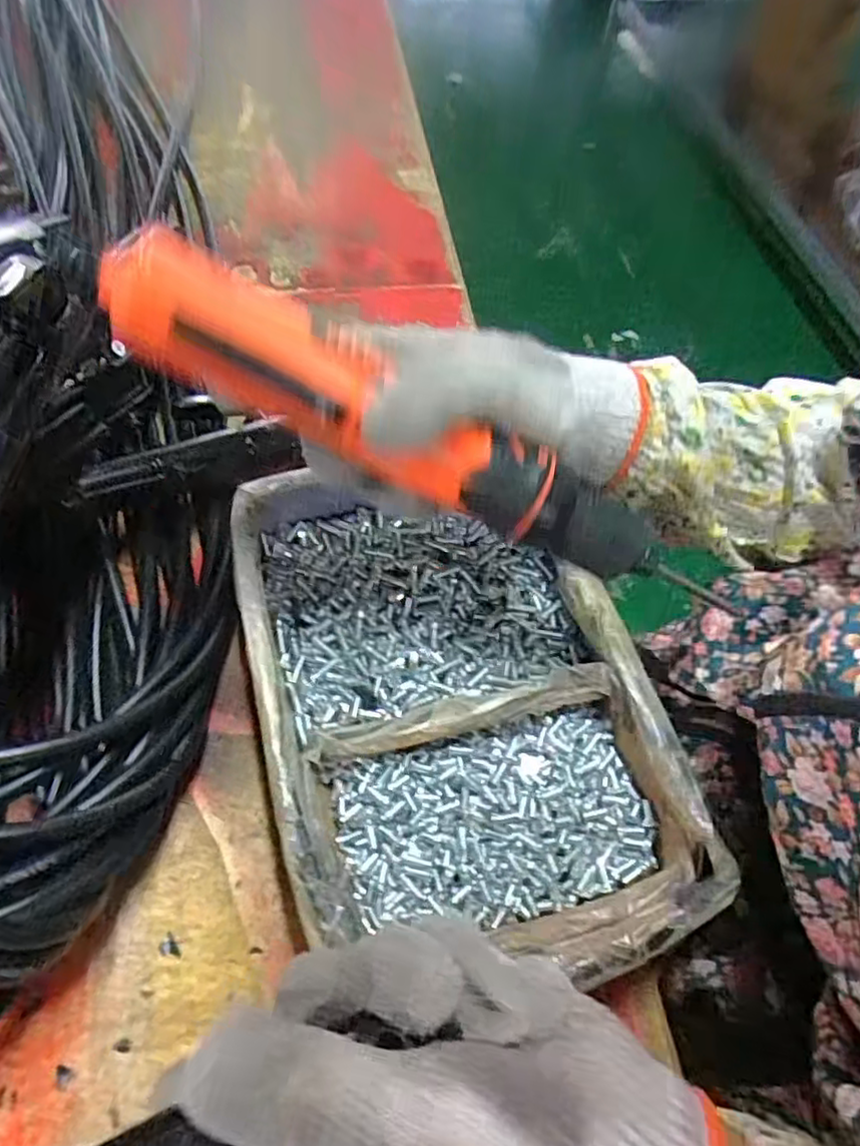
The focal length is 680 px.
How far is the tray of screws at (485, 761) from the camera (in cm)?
32.3
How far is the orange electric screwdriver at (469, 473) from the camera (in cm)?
26.4
